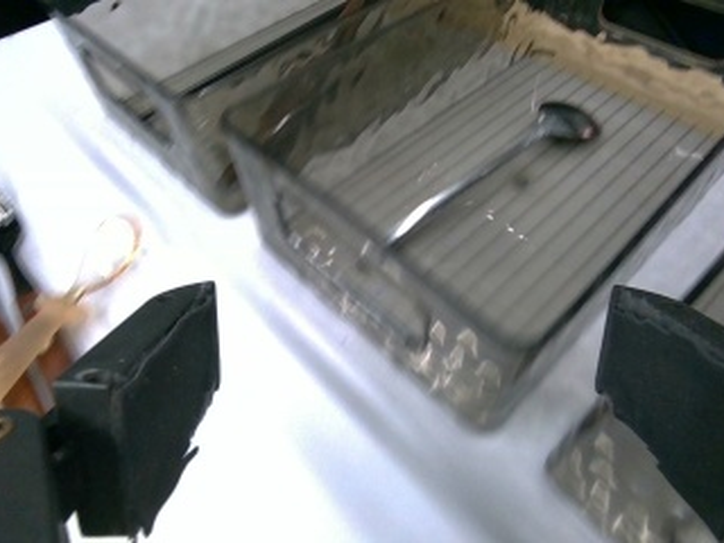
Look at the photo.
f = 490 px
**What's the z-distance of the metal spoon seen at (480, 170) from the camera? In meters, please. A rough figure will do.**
around 0.28 m

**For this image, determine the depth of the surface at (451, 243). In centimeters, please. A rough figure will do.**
around 25 cm

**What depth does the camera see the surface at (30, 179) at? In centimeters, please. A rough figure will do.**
around 30 cm

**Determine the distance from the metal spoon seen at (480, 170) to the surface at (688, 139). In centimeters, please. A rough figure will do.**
around 13 cm

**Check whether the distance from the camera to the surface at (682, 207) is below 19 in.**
yep

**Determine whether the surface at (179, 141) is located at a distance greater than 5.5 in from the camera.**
yep

